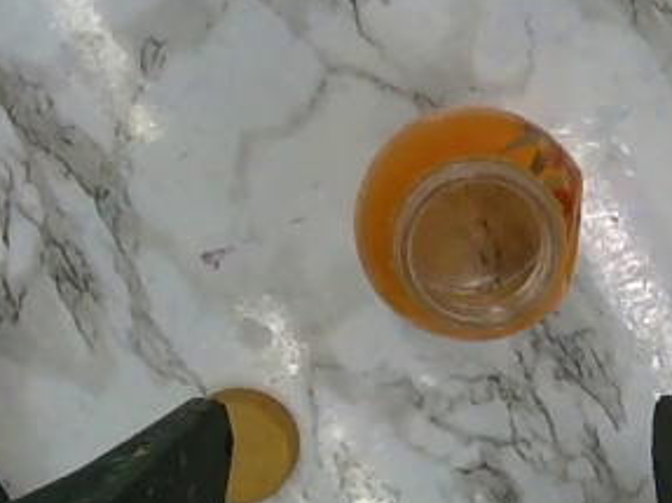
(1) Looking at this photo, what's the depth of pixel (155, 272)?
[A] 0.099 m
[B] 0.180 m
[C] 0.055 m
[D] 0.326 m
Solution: [D]
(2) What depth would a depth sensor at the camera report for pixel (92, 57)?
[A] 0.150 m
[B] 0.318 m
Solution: [B]
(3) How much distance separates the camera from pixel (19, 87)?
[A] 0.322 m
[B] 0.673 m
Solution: [A]
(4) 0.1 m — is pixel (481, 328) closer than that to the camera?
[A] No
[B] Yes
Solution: [A]
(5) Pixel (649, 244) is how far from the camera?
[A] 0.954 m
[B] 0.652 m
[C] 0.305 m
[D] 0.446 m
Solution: [C]
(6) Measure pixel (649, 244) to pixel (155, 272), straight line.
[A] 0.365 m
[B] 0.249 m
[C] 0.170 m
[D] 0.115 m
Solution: [C]
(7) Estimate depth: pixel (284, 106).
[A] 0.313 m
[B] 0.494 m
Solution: [A]
